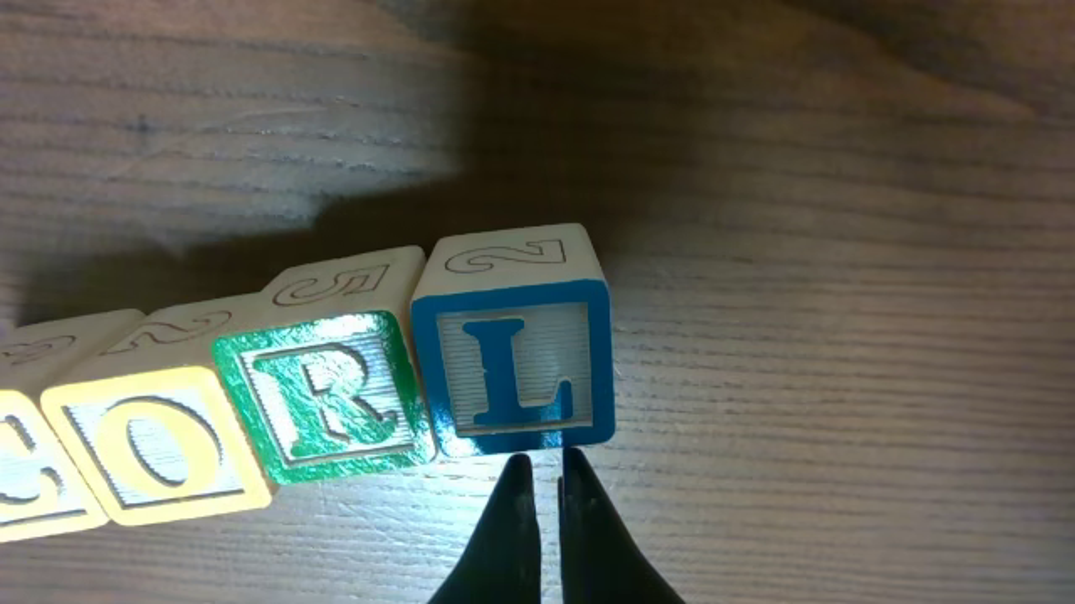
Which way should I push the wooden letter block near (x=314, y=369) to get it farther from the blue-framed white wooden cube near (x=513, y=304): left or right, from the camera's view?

left

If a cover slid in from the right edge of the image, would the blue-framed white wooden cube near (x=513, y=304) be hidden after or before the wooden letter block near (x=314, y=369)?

before

